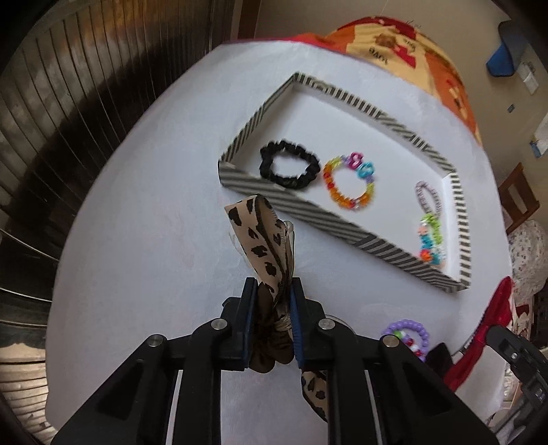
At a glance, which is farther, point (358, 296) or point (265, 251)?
point (358, 296)

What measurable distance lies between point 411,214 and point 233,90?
0.308m

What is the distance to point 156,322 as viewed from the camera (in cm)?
14.3

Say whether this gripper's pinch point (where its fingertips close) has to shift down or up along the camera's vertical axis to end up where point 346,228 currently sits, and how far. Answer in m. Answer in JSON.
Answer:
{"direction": "up", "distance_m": 0.036}

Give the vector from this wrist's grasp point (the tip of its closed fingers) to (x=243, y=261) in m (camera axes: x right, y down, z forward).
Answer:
(-0.026, -0.008, 0.047)

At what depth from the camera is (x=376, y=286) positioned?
192 millimetres

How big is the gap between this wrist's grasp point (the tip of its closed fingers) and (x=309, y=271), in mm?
63

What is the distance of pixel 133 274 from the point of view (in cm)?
15.2

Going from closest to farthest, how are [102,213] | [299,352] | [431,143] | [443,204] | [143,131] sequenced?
[299,352] < [102,213] < [143,131] < [443,204] < [431,143]

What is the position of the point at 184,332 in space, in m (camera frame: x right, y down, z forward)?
(-0.073, 0.084, 0.146)

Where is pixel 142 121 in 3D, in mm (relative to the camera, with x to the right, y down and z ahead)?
(-174, -143, 211)

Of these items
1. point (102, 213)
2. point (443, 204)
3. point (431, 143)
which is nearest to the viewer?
point (102, 213)

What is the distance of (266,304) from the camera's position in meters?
0.104

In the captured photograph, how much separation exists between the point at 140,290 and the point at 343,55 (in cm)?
49.1

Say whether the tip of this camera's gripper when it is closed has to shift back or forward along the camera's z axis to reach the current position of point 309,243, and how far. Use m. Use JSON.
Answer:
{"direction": "forward", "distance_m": 0.065}

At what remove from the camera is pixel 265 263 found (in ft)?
0.324

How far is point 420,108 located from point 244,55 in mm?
365

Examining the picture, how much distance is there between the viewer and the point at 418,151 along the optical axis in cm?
28.6

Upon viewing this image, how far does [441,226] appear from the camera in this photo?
0.815 feet

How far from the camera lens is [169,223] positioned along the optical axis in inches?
6.91

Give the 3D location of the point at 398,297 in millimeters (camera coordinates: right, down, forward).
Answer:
(136, 74, 193)

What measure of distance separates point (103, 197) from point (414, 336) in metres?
0.376

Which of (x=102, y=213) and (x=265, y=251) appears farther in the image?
(x=102, y=213)

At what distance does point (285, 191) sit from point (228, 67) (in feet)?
0.937

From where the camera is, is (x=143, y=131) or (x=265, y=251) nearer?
(x=265, y=251)

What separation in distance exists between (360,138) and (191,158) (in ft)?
0.768

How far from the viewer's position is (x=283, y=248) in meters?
0.105
